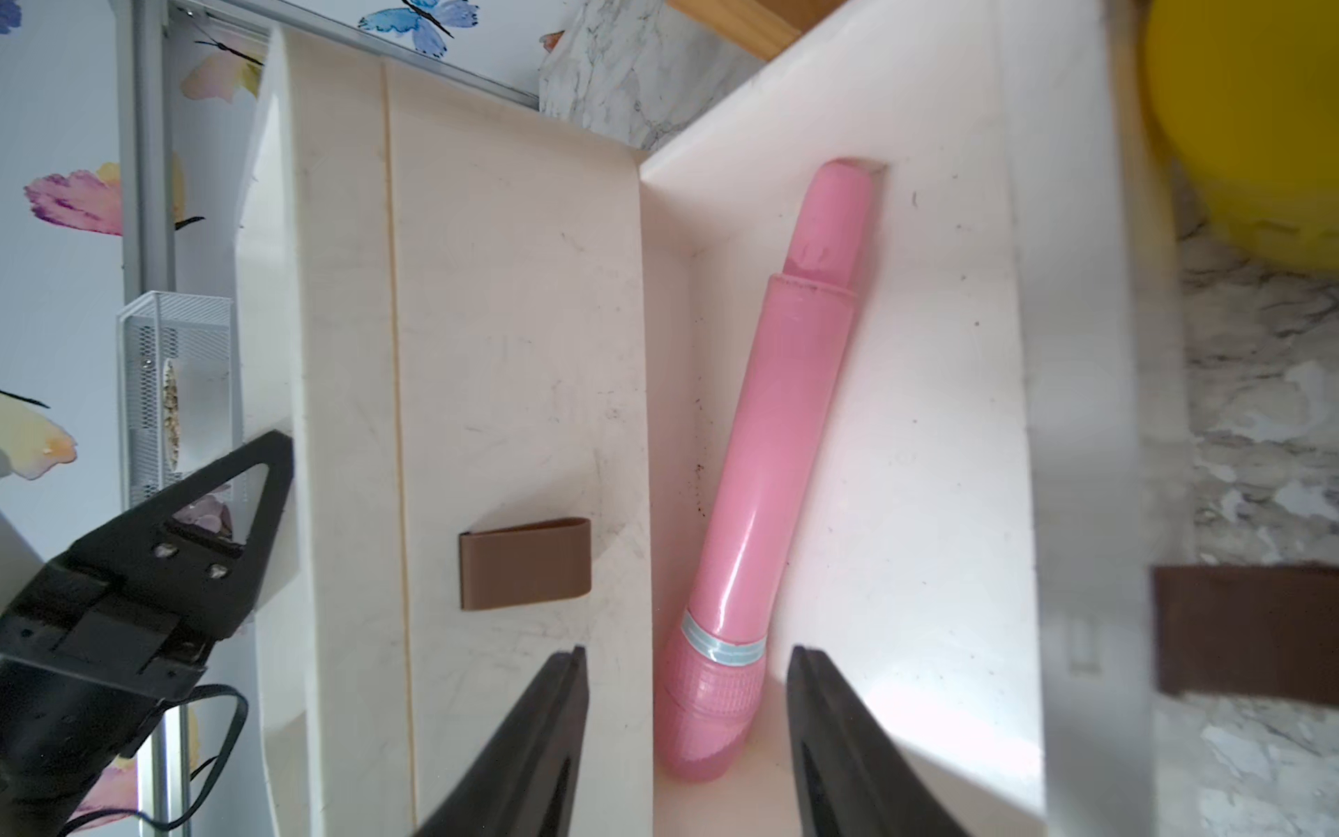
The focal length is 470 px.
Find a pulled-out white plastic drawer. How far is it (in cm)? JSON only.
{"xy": [934, 471], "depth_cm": 15.9}
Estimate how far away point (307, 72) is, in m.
0.111
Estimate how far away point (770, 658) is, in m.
0.216
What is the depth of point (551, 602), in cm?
14.6
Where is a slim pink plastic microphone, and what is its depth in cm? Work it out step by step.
Position in the image: (774, 434)
Edge pixels: (681, 780), (842, 158)
Apparent size = √((842 − 681)² + (780 − 158)²) = 642 px
True size ≈ 23.7 cm
Depth = focal length × true size ÷ apparent size = 470 × 23.7 ÷ 642 = 17.4 cm
